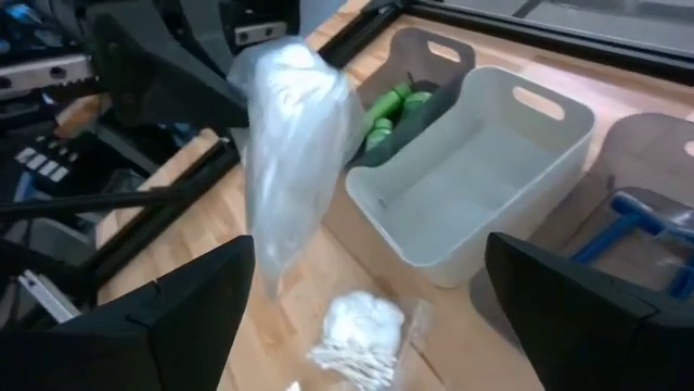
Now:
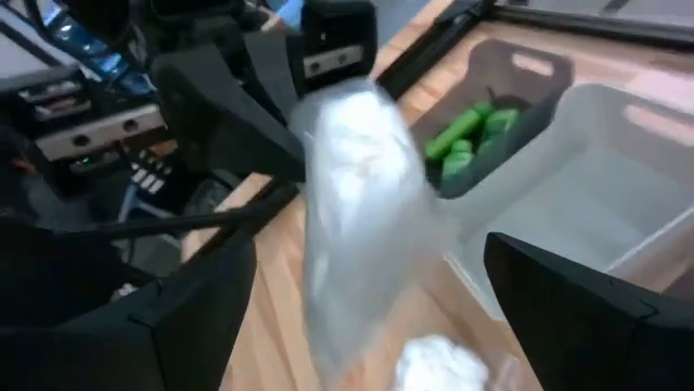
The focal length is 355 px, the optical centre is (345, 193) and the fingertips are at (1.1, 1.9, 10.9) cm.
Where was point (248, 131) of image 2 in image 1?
[188, 81]
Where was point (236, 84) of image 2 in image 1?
[174, 41]
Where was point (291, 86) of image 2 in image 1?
[226, 47]
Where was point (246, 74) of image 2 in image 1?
[181, 36]
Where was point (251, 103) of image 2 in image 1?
[189, 57]
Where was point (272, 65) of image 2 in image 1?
[207, 27]
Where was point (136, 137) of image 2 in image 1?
[61, 87]
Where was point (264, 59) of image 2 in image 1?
[199, 20]
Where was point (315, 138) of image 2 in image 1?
[257, 86]
